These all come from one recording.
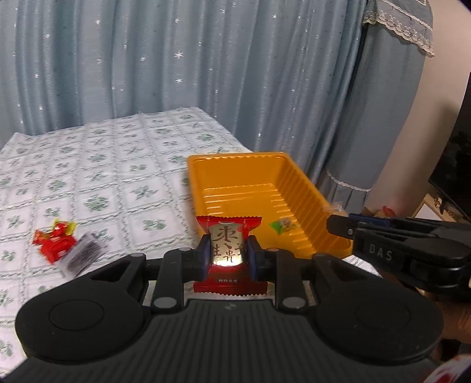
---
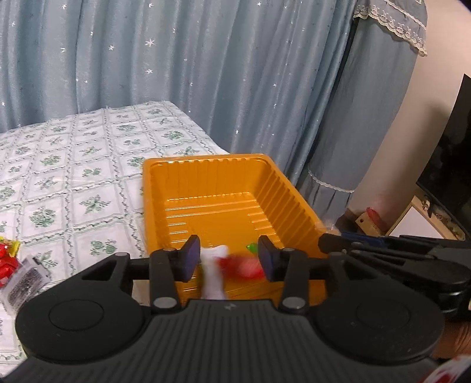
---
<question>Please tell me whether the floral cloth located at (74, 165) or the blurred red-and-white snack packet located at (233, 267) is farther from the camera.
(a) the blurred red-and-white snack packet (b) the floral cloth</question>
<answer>(b)</answer>
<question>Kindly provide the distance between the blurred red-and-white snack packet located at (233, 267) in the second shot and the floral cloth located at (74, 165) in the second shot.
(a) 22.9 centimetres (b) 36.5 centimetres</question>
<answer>(b)</answer>
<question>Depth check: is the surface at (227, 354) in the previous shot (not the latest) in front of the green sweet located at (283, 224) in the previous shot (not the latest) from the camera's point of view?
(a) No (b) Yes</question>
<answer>(b)</answer>
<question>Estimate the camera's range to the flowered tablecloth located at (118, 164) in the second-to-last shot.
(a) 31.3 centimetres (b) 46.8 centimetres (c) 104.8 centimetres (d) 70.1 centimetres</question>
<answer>(b)</answer>
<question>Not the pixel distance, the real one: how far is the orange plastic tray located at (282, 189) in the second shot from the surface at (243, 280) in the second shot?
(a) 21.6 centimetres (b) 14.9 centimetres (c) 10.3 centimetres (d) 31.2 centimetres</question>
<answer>(b)</answer>
